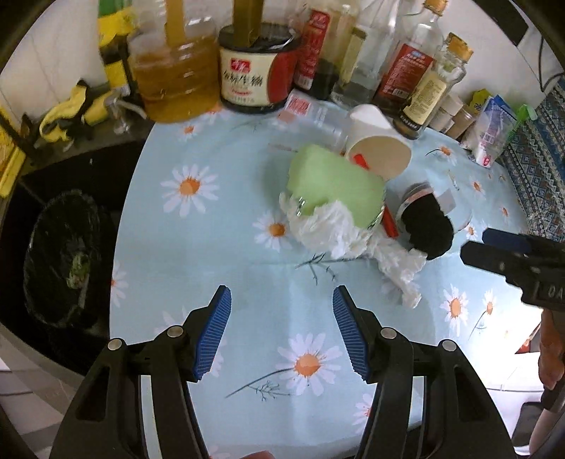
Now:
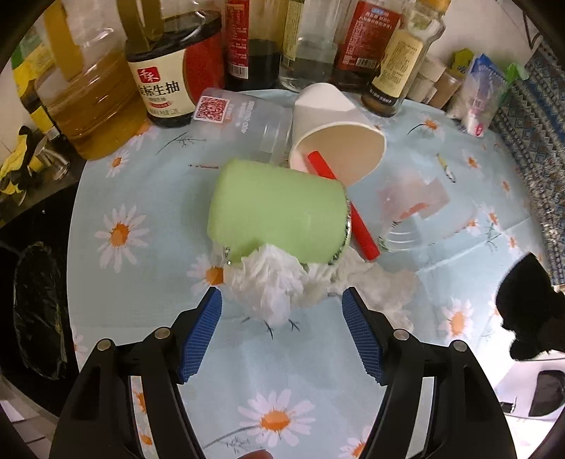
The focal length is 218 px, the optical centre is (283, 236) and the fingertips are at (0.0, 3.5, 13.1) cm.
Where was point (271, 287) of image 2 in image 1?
[339, 225]
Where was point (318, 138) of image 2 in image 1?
[366, 144]
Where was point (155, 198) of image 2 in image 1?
[227, 164]
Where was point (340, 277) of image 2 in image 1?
[372, 243]
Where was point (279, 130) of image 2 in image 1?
[341, 132]
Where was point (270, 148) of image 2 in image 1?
[334, 143]
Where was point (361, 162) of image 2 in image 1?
[393, 167]
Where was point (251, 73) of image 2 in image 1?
[313, 85]
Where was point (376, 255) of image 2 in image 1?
[397, 235]
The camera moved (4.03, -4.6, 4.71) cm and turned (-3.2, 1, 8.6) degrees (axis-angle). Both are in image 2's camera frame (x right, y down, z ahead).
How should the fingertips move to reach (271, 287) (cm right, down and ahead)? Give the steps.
In image 1: (339, 225)
Lens distortion: small
With the camera's turn undone = (339, 225) rotated by (3.2, -1, -8.6) degrees = (332, 205)
Parallax in y = 205 - 287 = -82 px
Pixels from centre = 205 - 236 = -31 px
Depth = (focal length * move down - pixels from centre * move ahead) / parallax = (218 * (-4.6) - (-31) * 4.71) / (-82) = (-1002.8 - (-146.01)) / (-82) = -856.79 / (-82) = 10.4 cm
Right of the camera = (x - centre x) * depth / focal length = (271 - 283) * 10.4 / 218 = -0.6 cm
Down from the camera = (y - centre y) * depth / focal length = (287 - 236) * 10.4 / 218 = 2.4 cm
Offset = (right, down, depth) - fingertips = (-0.6, 2.4, 10.4) - (0.0, 3.5, 13.1) = (-0.6, -1.1, -2.7) cm
Would the fingertips close on that exact spot? maybe
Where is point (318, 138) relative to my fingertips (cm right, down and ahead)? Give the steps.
In image 1: (366, 144)
Lens distortion: too large to triangulate
Estimated depth ≈ 13.9 cm
Right of the camera ≈ 2.4 cm
Down from the camera ≈ -6.7 cm
Offset = (right, down, depth) - fingertips = (2.4, -6.7, 13.9) - (0.0, 3.5, 13.1) = (2.4, -10.2, 0.8) cm
Would the fingertips close on that exact spot? no
